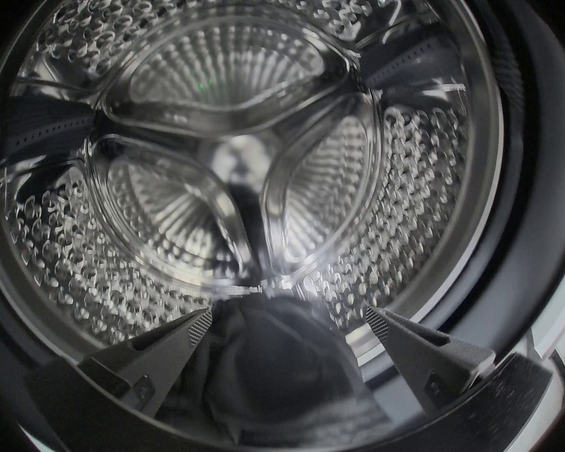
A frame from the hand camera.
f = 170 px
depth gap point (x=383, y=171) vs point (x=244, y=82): 82 mm
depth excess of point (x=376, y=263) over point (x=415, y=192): 46 mm
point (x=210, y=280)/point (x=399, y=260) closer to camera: point (x=399, y=260)
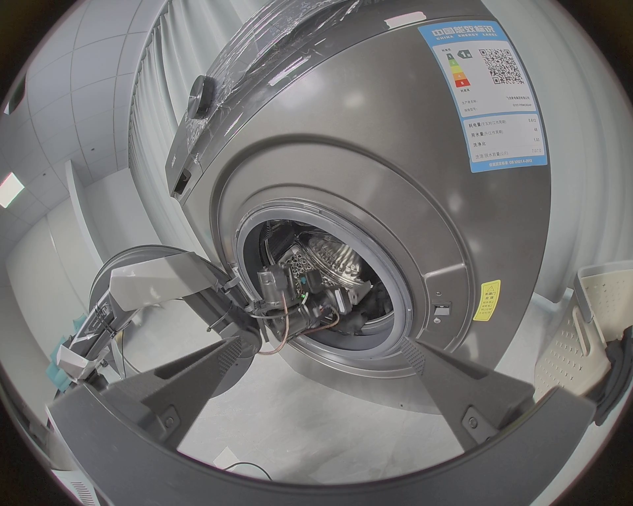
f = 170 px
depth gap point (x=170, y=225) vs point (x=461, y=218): 1763 mm
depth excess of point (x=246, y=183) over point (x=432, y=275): 61 mm
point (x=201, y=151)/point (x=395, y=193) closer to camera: point (x=395, y=193)
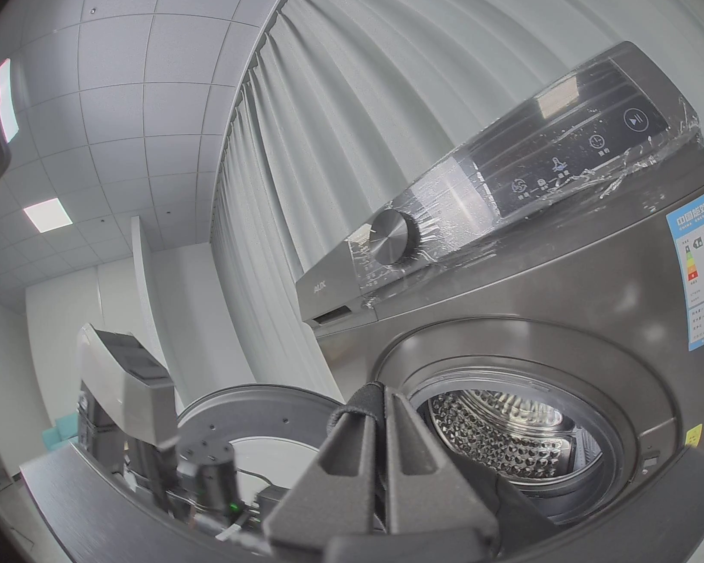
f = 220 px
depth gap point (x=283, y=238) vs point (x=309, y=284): 889 mm
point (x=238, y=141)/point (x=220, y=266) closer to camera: point (x=238, y=141)
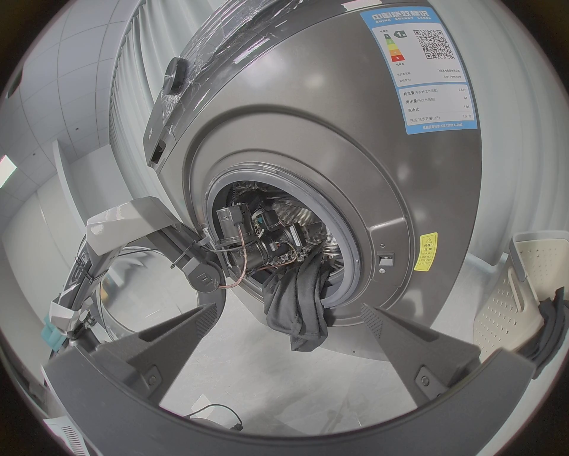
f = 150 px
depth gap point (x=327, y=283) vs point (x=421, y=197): 210 mm
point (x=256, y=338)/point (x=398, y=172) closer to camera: point (x=398, y=172)
